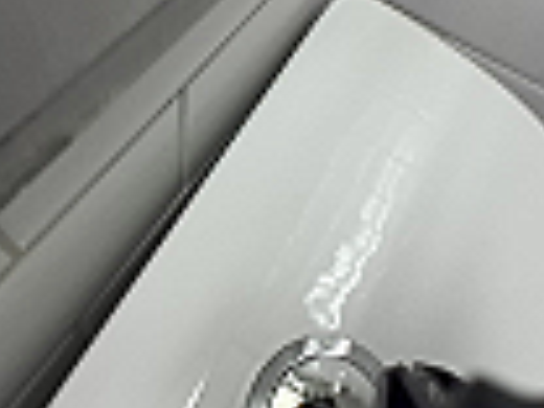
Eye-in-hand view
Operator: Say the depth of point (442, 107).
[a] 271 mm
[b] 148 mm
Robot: a
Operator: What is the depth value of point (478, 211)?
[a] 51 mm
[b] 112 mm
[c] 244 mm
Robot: c
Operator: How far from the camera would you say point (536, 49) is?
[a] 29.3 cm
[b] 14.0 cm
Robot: a
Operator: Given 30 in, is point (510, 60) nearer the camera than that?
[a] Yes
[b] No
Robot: a
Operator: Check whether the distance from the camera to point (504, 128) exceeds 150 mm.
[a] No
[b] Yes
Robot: b
